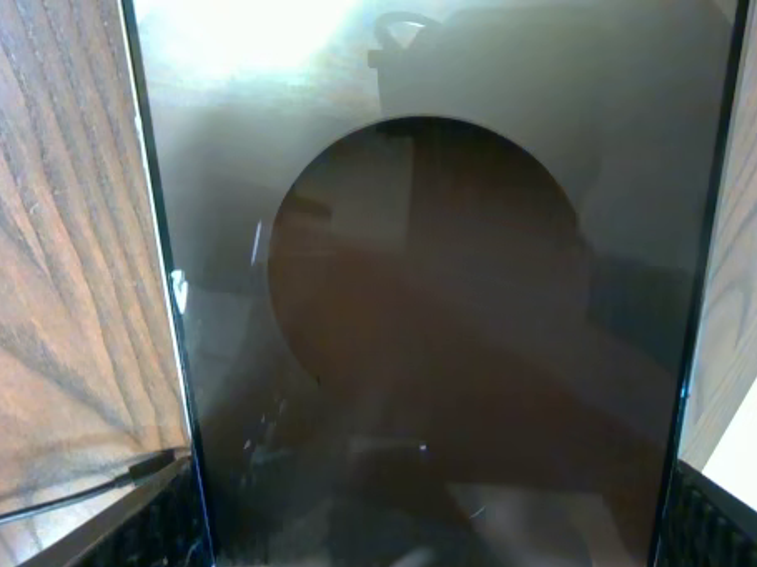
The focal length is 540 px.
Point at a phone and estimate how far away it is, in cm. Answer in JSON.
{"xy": [436, 160], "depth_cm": 7.1}
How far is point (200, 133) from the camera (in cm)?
6.9
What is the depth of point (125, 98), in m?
0.19
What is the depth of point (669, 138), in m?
0.07
